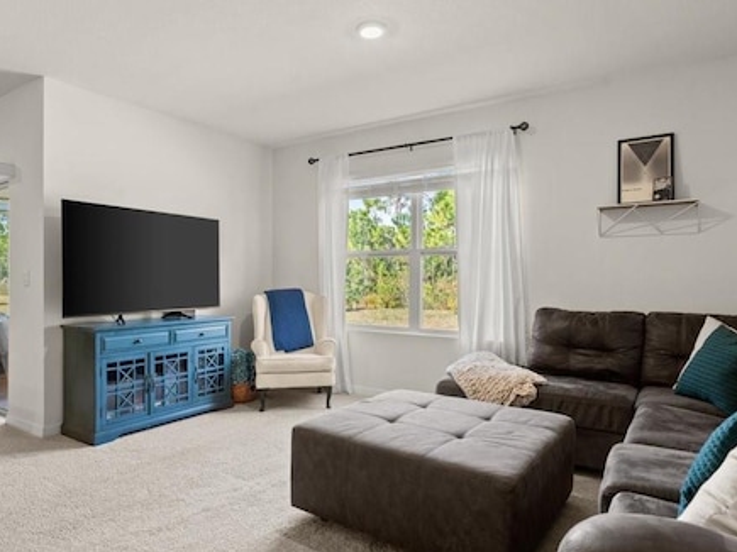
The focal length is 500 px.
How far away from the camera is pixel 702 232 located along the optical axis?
336cm

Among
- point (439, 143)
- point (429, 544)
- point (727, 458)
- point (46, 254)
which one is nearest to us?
point (727, 458)

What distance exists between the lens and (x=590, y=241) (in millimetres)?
3681

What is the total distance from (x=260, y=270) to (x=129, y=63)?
2432 millimetres

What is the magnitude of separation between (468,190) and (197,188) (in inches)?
93.2

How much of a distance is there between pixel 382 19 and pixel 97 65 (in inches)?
74.0

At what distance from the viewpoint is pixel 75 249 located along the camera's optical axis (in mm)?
3312

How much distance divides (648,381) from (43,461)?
3.65 metres

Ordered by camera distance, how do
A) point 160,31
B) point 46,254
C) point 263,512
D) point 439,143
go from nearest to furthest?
point 263,512
point 160,31
point 46,254
point 439,143

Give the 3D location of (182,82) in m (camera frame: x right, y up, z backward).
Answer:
(-1.33, 1.37, -3.48)

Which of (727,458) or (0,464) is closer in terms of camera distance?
(727,458)

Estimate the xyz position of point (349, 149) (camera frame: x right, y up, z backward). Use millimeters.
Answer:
(-190, 1190, -4735)

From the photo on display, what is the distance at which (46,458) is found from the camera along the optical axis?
2.92 metres

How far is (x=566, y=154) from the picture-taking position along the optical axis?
3.76 metres

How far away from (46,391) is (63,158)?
1.63 m

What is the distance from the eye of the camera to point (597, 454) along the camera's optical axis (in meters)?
2.80

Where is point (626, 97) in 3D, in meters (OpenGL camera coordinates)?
(1.74, 1.22, -3.56)

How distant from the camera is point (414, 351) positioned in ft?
14.5

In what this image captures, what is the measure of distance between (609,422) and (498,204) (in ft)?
5.93

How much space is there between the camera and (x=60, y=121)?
3.38 m

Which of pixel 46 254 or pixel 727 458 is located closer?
pixel 727 458

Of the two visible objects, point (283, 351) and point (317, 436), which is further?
point (283, 351)

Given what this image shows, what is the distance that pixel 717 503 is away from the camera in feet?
3.39
